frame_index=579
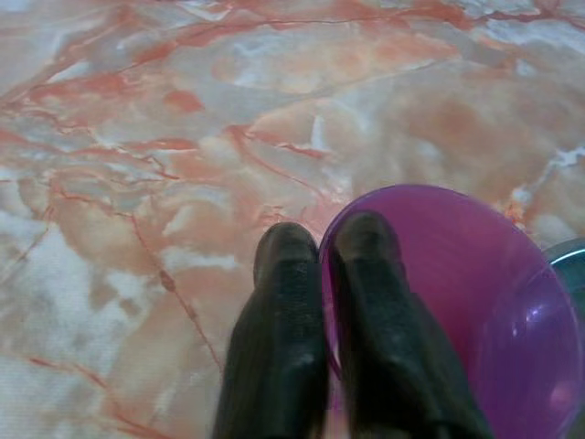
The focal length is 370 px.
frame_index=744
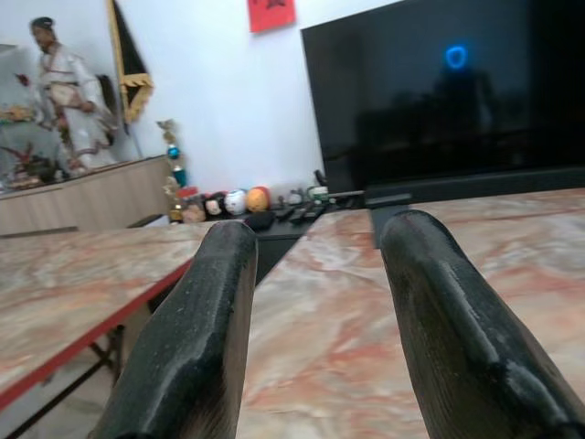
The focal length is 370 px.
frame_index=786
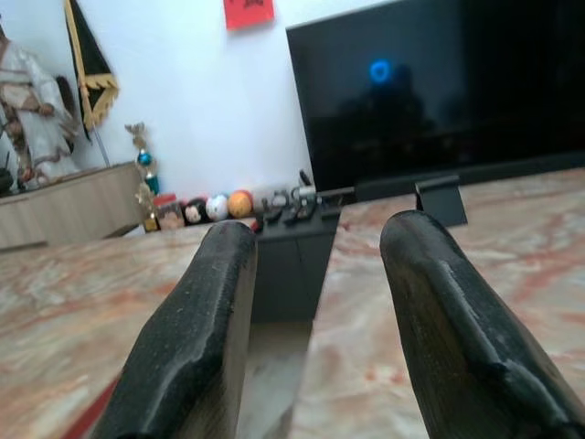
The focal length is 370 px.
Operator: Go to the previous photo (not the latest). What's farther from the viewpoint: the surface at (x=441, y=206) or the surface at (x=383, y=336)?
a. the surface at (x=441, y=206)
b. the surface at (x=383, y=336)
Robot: a
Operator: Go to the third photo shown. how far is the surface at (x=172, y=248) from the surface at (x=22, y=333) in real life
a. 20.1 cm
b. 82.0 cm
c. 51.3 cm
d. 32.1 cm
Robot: d
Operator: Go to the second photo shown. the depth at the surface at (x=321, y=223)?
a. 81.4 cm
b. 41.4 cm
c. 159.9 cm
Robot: a
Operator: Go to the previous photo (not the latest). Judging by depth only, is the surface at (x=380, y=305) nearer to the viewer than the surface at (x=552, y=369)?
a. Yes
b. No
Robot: b
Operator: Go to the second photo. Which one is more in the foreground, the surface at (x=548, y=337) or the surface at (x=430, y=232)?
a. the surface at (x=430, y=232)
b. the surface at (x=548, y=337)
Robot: a
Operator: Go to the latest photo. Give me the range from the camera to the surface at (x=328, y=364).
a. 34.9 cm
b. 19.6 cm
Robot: a
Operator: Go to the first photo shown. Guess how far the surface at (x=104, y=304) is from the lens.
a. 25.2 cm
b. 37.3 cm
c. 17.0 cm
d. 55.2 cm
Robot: c
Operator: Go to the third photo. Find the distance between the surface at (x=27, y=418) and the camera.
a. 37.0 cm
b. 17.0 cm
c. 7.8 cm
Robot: a
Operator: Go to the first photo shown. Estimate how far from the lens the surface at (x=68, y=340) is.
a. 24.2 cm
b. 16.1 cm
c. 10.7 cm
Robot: b
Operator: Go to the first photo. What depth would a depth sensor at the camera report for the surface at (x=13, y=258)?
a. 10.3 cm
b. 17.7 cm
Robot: b
